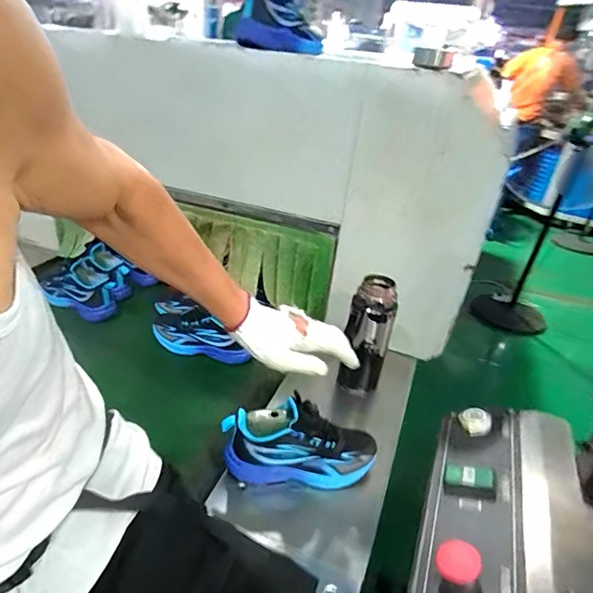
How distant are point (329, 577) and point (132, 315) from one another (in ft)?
2.414

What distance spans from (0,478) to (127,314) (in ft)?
2.591

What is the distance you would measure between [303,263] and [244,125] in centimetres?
31.4

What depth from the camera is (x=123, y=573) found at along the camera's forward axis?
38.4 centimetres

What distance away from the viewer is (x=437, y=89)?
2.489 ft

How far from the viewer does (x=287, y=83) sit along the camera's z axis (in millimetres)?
868

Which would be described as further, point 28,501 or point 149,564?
point 149,564

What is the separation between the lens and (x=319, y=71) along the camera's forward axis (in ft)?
2.671

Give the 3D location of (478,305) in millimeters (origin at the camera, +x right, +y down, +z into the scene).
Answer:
(998, 54, 2459)

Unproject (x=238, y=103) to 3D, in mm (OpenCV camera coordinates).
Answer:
(-120, -398, 927)

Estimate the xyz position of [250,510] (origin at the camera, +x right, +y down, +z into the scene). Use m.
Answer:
(-0.069, 0.321, 0.635)

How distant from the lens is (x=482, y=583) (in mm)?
405

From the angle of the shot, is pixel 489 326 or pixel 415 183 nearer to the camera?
pixel 415 183

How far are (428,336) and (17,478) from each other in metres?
0.807

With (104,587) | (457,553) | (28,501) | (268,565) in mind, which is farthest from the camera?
(268,565)

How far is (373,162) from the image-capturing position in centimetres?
84.3

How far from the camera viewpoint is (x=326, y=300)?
3.320 feet

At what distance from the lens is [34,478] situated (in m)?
0.315

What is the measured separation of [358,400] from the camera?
33.43 inches

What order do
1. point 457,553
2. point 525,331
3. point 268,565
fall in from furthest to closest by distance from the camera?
point 525,331, point 268,565, point 457,553

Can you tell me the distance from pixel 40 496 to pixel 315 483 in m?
0.418

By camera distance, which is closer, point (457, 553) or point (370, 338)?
point (457, 553)

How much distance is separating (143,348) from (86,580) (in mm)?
599
